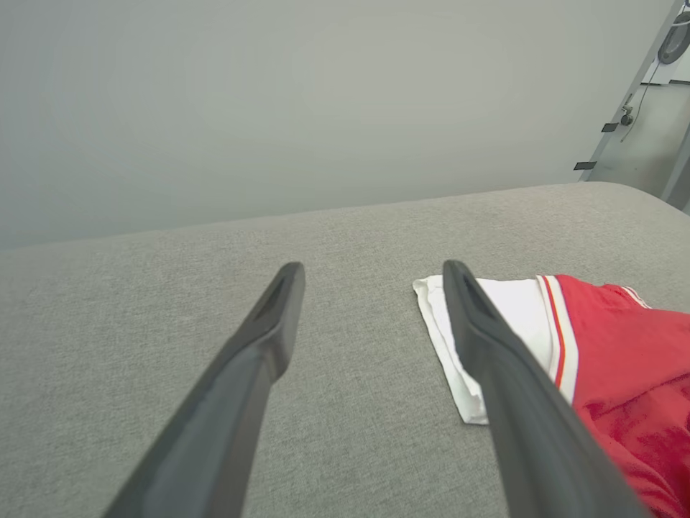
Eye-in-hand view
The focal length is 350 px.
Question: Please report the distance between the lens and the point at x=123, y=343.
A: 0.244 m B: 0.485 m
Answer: A

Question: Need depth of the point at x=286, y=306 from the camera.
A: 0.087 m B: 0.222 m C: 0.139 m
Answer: A

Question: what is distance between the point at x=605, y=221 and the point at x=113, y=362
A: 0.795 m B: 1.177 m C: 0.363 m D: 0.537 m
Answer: D

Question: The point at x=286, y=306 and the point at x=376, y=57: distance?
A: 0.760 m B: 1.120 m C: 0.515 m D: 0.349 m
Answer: C

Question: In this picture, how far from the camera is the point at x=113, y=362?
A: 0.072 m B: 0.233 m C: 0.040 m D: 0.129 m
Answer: B

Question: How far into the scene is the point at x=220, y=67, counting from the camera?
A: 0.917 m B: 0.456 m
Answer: B

